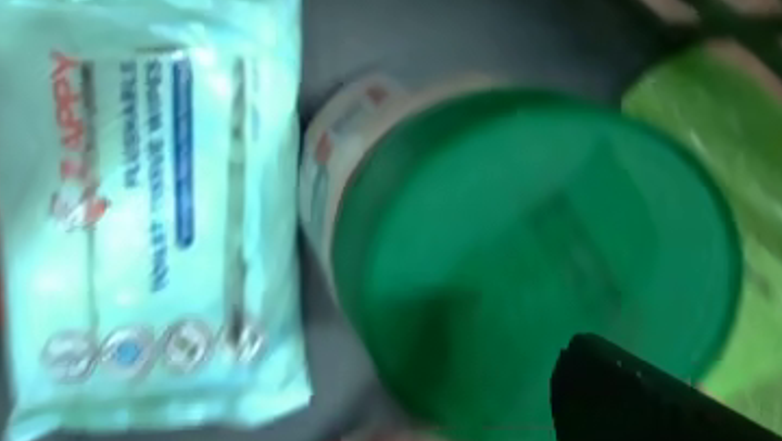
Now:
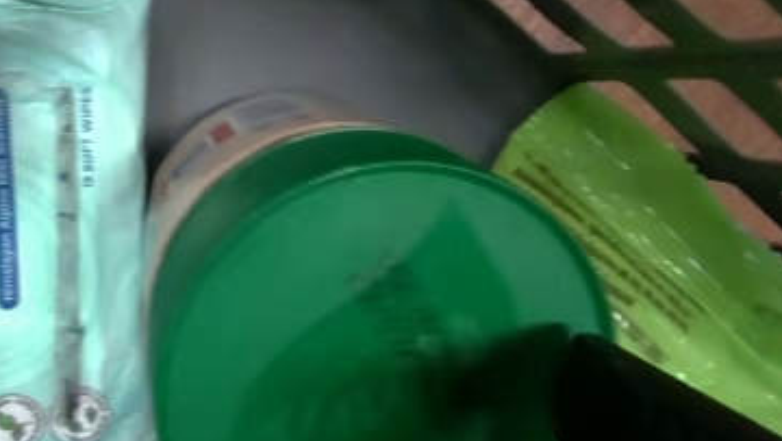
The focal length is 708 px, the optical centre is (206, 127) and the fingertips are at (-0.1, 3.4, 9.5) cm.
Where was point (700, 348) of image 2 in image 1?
out of view
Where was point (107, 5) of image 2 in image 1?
out of view
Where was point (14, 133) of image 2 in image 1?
[195, 96]
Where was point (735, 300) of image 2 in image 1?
out of view
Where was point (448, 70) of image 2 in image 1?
[567, 36]
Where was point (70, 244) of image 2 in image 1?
[238, 191]
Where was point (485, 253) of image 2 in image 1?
[630, 181]
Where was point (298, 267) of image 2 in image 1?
[471, 197]
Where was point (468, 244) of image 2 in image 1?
[616, 174]
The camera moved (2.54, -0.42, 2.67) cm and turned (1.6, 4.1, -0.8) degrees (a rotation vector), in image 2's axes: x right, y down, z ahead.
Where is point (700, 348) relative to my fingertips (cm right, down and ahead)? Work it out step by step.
Same point in image 1: out of view, so can't triangulate
Depth by eye ≈ 15.8 cm
Right of the camera ≈ 11.2 cm
Down from the camera ≈ 5.0 cm
Offset = (right, down, depth) − fingertips = (11.2, 5.0, 15.8) − (-0.1, 3.4, 9.5) = (11.3, 1.6, 6.3) cm
Is that point where the fingertips would close? no
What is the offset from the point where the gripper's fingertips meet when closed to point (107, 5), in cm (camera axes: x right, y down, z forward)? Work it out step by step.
Same point in image 1: out of view, so can't triangulate
Depth by eye ≈ 15.9 cm
Right of the camera = (x − centre x) × depth ÷ focal length = (107 − 206) × 15.9 ÷ 708 = -2.2 cm
Down from the camera = (y − centre y) × depth ÷ focal length = (5 − 127) × 15.9 ÷ 708 = -2.7 cm
Offset = (right, down, depth) − fingertips = (-2.2, -2.7, 15.9) − (-0.1, 3.4, 9.5) = (-2.1, -6.1, 6.4) cm
Is that point where the fingertips would close? no
